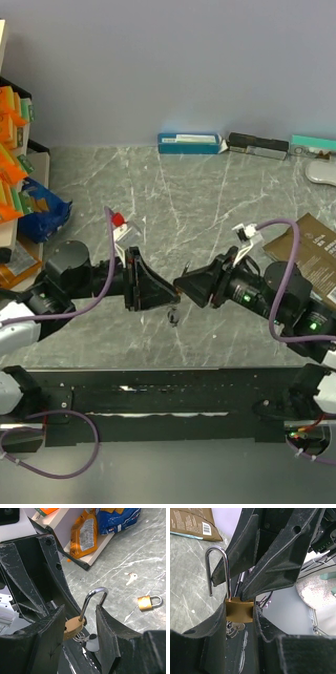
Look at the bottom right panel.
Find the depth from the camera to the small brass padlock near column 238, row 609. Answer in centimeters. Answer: About 12.5 cm
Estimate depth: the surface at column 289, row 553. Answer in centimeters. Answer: About 14.4 cm
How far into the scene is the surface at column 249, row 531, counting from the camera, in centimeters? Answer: About 14.8 cm
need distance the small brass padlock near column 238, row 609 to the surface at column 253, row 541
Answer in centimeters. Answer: About 8.5 cm
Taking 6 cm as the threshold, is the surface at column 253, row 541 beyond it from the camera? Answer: Yes
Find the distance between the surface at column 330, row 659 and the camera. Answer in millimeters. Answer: About 32 mm
